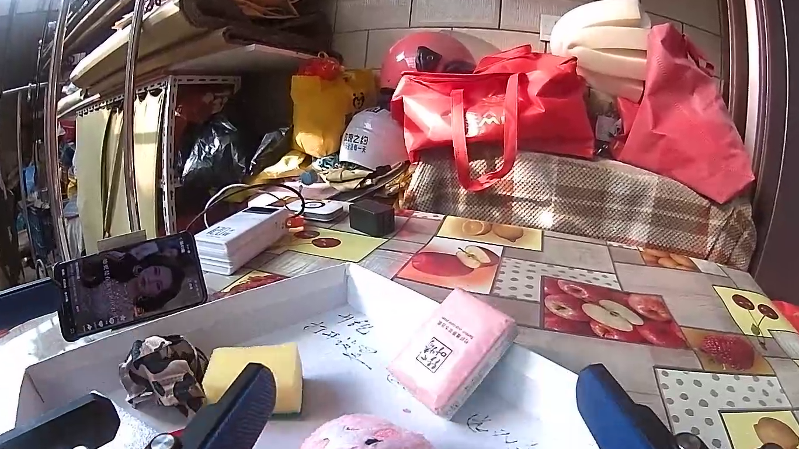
> 3 cm of clearance, enough for the pink tissue pack? Return JSON.
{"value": false}
> Whats the length of the pink tissue pack
Use centimetres. Return JSON.
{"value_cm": 7.1}
> For the red helmet and the plaid cover, which is farther from the camera? Return JSON.
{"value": "red helmet"}
> Work out how far the red helmet at pixel 421,51 is from the pink tissue pack at pixel 464,338. Use centimetres. Return JSON.
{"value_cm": 75.8}
